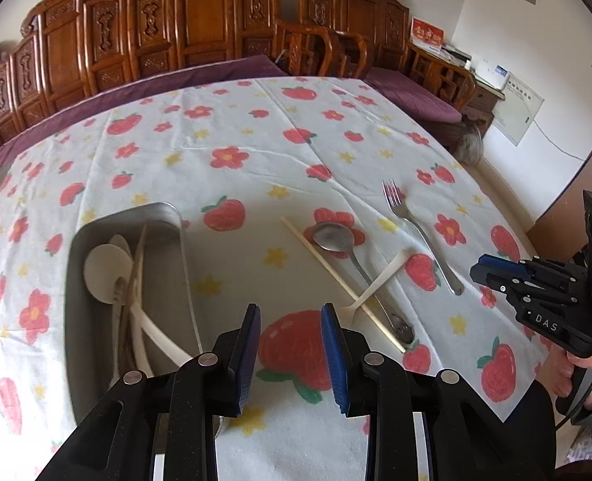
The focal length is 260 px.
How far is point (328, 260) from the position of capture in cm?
26.5

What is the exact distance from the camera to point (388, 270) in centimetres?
26.7

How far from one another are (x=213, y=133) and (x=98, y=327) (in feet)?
1.080

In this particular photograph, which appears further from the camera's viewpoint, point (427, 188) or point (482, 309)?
point (427, 188)

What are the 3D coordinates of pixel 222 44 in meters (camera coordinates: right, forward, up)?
(-0.330, 0.871, 0.902)

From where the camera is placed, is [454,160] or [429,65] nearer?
[454,160]

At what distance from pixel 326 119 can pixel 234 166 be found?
0.220 m

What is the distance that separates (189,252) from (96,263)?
3.99 inches

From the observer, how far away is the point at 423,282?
0.867 ft

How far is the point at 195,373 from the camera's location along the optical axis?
67 mm

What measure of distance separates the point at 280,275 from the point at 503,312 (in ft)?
1.007

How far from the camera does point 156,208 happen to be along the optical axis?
21.4cm

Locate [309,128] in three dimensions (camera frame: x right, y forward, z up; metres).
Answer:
(0.023, 0.413, 0.194)

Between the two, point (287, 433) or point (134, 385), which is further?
point (287, 433)

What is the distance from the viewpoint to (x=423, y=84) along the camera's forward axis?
1111 millimetres

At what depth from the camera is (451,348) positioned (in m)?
0.221

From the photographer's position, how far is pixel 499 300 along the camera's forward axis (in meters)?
0.262

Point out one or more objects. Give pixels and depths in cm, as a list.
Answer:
- metal fork (420, 235): 30.4 cm
- chopstick (333, 273): 25.5 cm
- grey metal tray (172, 219): 22.4 cm
- metal spoon (333, 238): 27.4 cm
- white plastic fork (383, 277): 26.1 cm
- white spoon (106, 271): 19.3 cm
